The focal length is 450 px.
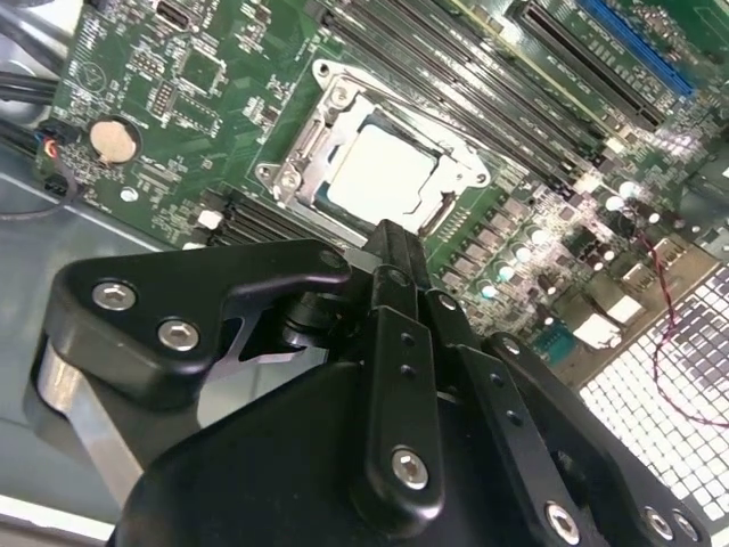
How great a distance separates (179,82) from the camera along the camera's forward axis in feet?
0.67

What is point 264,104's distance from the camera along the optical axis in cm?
21.2

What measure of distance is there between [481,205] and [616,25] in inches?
3.88

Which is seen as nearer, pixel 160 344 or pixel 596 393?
pixel 160 344

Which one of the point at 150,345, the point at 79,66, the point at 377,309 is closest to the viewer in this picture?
the point at 150,345

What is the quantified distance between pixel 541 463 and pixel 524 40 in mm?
192

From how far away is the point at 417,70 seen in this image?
20.5cm

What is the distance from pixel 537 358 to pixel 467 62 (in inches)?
5.76

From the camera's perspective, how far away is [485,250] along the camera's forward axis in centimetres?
25.6

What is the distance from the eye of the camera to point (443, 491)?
63mm

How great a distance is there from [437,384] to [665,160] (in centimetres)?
21.2

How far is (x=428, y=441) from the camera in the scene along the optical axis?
0.227ft

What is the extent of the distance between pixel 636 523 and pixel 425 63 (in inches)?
7.42

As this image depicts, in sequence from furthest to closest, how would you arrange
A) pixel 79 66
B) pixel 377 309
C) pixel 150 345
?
pixel 79 66, pixel 377 309, pixel 150 345

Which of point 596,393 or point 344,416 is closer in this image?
point 344,416

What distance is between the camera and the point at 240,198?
22.8 cm

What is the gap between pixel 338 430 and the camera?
7.3 cm

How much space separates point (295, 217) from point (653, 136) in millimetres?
190

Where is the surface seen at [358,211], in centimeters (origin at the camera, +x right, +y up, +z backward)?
(-0.2, 3.1, -23.2)

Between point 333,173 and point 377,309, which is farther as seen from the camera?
point 333,173

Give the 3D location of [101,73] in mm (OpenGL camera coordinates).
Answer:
(-118, 89, -201)

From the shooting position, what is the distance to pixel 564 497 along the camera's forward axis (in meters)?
0.07

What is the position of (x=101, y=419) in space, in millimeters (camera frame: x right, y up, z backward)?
(-38, -22, -66)
